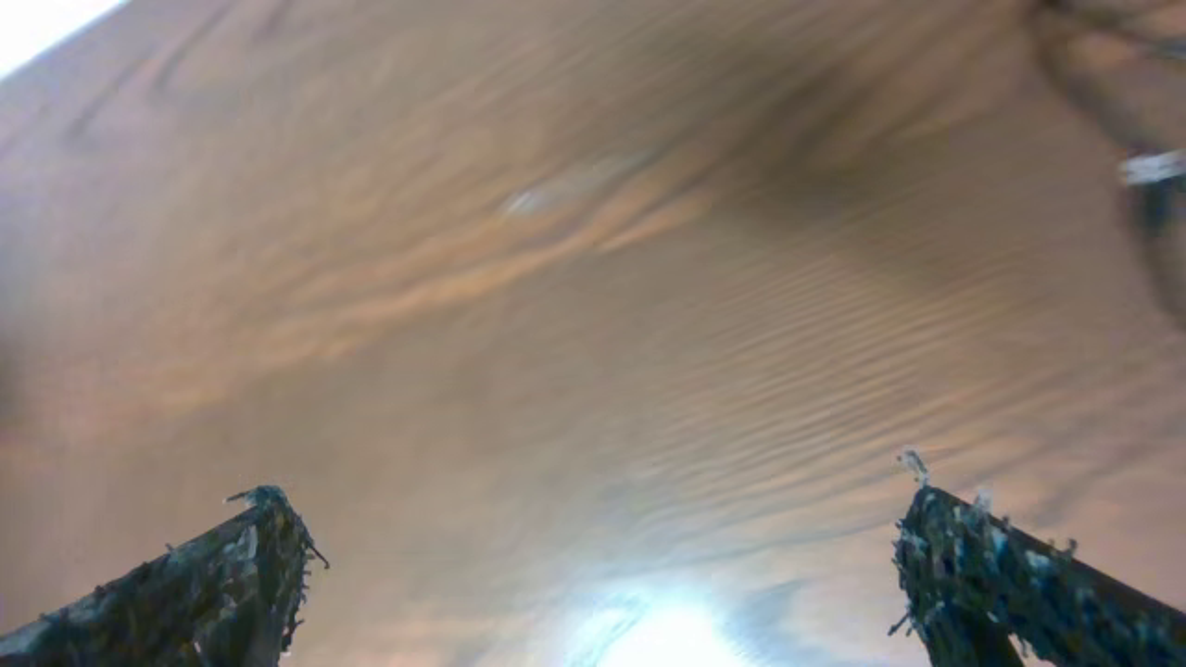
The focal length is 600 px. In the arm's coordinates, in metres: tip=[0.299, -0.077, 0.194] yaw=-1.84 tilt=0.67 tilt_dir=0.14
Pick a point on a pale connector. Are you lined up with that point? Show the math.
Pale connector: at (1155, 167)
Going straight down, the gripper lands at: (718, 475)
Error right in the picture ≈ 0.187 m
Error up in the picture ≈ 0.130 m
Picture right, in the arm's axes = (cos(yaw), sin(yaw)) = (cos(-1.84), sin(-1.84)) = (-0.266, -0.964)
Picture up, in the arm's axes = (-sin(yaw), cos(yaw)) = (0.964, -0.266)
Move = error right × picture right + error up × picture up = 0.187 × (-0.266, -0.964) + 0.130 × (0.964, -0.266) = (0.076, -0.215) m
New position = tip + move = (0.299, -0.077) + (0.076, -0.215) = (0.375, -0.292) m
Length of the move = √(0.076² + (-0.215)²) = 0.228 m
Lined up (within 0.02 m)? 0.228 ≥ 0.02, so no
